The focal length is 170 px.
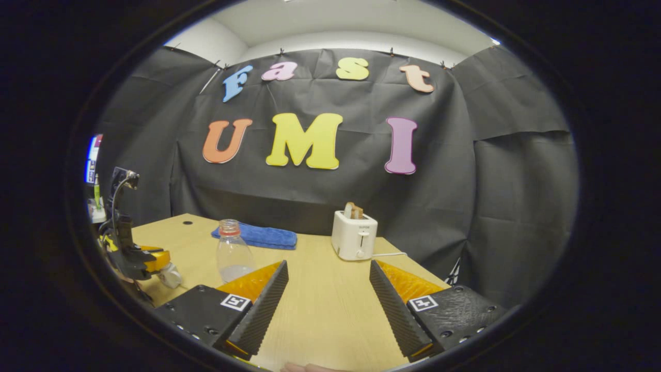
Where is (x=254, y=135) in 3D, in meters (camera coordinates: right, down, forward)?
(-0.434, -0.344, 0.811)

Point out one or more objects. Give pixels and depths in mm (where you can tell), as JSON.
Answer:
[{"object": "teapot", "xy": [170, 277]}, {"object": "bottle", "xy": [233, 251], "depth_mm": 242}]

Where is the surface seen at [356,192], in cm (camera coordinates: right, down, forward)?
(11.1, 1.6, 75.5)

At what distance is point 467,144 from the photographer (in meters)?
0.605

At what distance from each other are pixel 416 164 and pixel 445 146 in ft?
0.649

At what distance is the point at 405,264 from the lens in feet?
1.600

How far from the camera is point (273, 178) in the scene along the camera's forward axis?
0.789m

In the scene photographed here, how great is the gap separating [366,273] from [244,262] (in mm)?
360

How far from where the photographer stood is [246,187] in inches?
31.41

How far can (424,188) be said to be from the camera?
69.2cm

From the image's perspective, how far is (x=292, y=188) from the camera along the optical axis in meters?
0.781

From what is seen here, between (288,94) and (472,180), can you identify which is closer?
(472,180)

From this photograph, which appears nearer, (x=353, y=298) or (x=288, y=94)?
(x=353, y=298)

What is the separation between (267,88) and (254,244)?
101.4cm

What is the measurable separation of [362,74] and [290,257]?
1.134m

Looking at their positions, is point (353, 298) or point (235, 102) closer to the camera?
point (353, 298)

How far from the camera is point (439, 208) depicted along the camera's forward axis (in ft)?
2.183

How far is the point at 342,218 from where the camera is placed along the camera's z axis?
1.906 feet
